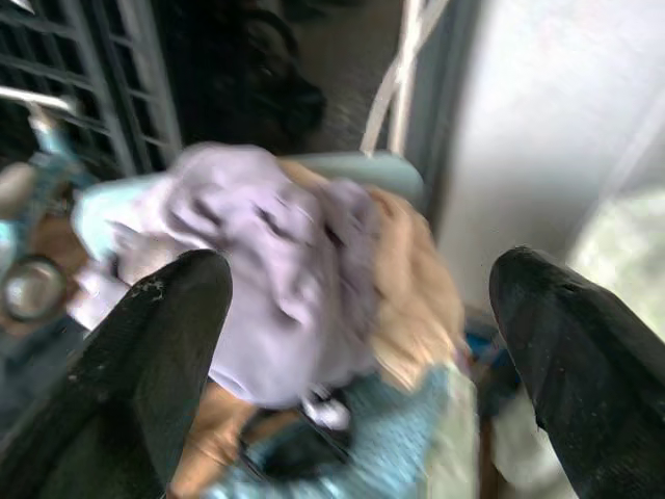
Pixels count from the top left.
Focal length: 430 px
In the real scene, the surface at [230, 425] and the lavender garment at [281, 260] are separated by 11.2 cm, point to point.
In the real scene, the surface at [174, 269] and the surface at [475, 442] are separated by 30.6 cm, point to point.
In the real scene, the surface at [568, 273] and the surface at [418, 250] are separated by 29.9 cm, point to point.
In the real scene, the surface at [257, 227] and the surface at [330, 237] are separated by 5.2 cm, point to point.
